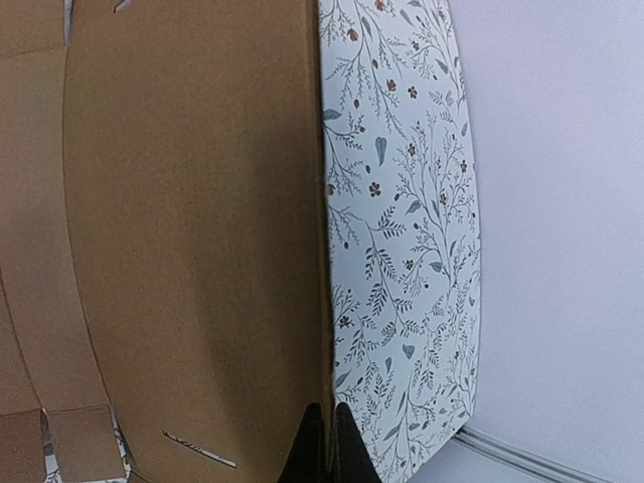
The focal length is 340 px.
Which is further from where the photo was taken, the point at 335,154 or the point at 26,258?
the point at 335,154

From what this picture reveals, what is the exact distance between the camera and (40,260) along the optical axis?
0.181 m

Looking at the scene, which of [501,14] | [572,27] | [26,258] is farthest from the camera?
[501,14]

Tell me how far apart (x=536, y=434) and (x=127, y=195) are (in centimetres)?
71.1

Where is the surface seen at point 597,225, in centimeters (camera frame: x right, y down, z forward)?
(36.6, -1.9, 35.8)

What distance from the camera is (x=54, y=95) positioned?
6.81 inches

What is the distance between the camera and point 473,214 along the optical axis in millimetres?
496

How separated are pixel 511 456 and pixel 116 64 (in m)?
0.803

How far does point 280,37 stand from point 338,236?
240 millimetres

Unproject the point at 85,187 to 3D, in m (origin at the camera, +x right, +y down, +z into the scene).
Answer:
(-0.152, -0.033, 0.180)

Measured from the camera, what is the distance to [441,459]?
1.874 ft

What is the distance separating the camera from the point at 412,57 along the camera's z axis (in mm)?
383

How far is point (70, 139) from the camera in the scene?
18.0 cm

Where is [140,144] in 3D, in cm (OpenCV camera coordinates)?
(-9.4, -4.9, 15.5)

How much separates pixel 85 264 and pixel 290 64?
187 mm

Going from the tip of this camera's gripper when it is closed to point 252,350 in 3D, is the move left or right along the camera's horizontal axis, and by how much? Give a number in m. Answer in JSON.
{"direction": "left", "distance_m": 0.032}

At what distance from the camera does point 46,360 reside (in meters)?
0.183

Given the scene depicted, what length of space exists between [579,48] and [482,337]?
0.492 m

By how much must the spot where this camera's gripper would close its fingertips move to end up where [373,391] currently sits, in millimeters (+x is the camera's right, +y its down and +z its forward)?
(61, 135, 301)

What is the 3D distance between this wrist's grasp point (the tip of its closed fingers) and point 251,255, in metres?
0.068

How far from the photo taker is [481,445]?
0.569 m

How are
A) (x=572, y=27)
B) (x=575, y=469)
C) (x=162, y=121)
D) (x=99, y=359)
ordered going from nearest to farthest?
1. (x=162, y=121)
2. (x=99, y=359)
3. (x=572, y=27)
4. (x=575, y=469)

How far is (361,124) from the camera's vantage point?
0.341 meters

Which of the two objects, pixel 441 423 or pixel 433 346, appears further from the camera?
pixel 441 423

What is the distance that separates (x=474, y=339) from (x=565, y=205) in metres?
0.278

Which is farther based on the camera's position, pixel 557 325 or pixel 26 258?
pixel 557 325

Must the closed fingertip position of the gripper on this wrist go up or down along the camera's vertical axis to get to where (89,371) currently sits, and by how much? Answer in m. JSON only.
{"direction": "down", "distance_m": 0.046}
